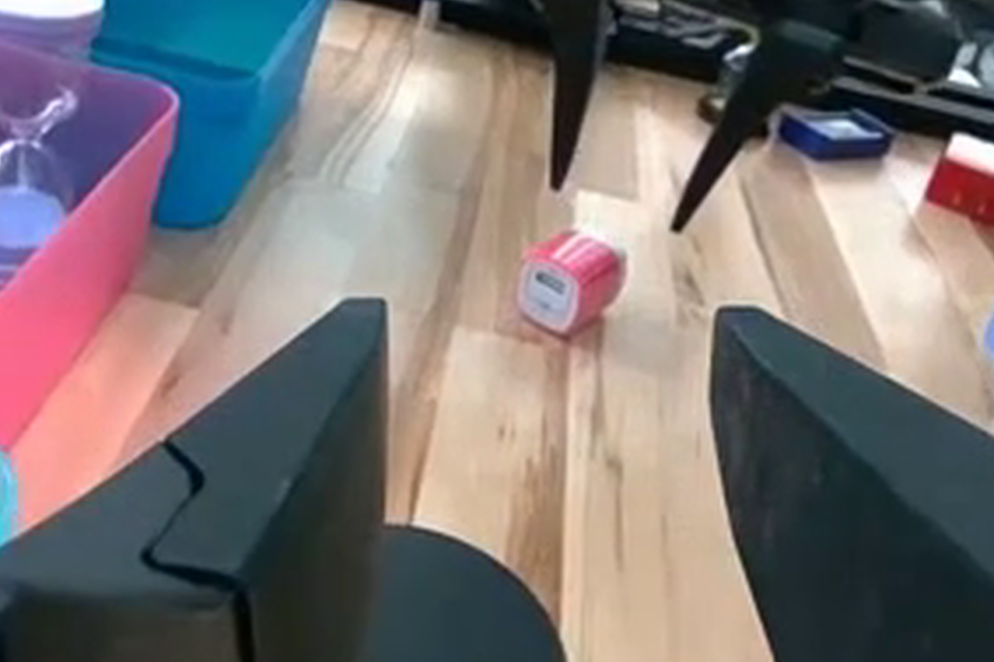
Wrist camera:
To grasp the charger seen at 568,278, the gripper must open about 0.036 metres.
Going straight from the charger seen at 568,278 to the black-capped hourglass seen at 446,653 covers 0.253 metres.
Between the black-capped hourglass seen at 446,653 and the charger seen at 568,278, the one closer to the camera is the black-capped hourglass.
